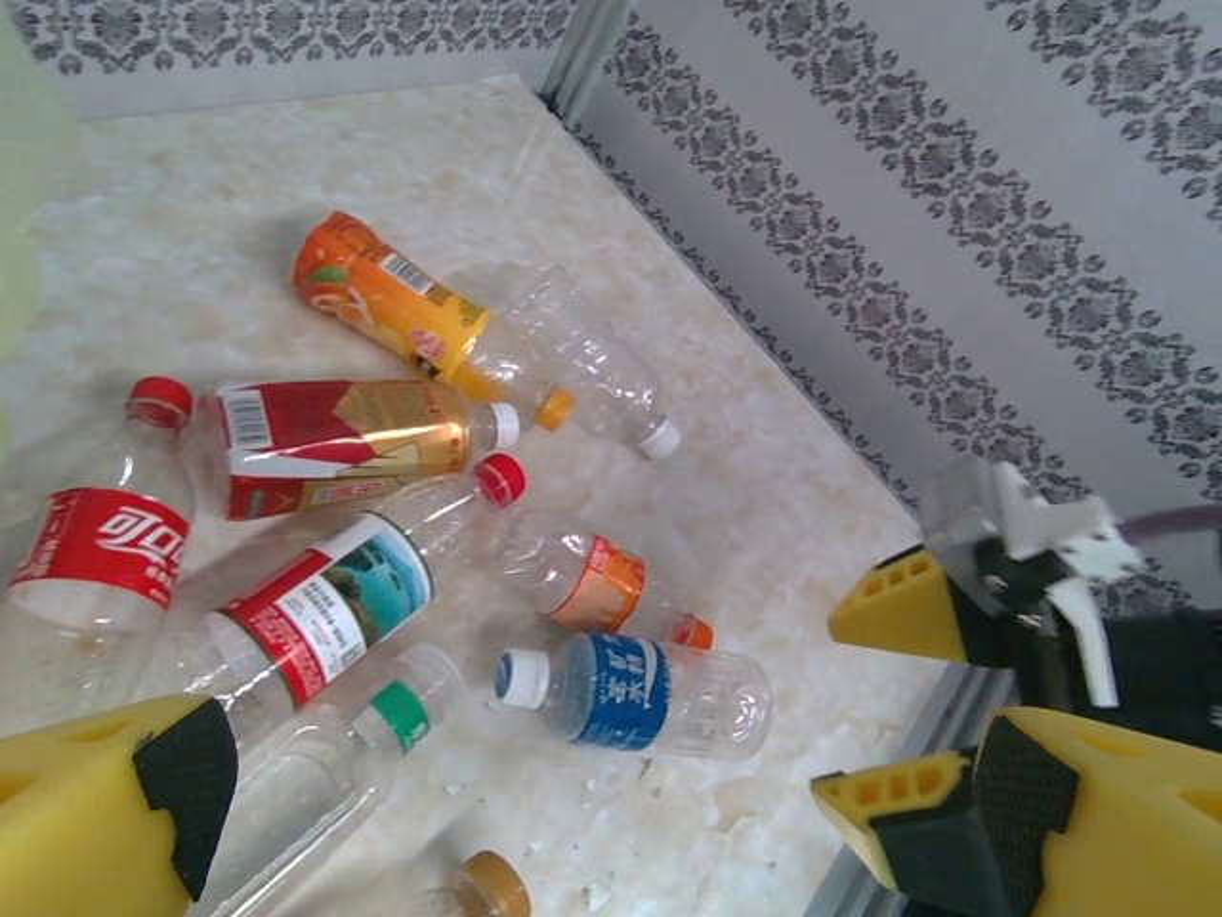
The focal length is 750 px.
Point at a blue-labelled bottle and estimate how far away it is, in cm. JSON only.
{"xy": [608, 688], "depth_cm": 40.0}
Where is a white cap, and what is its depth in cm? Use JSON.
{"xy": [524, 669], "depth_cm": 40.0}
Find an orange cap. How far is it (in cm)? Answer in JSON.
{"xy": [558, 405], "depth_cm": 51.7}
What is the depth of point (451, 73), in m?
0.717
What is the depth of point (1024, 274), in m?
0.625
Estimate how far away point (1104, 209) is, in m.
0.572
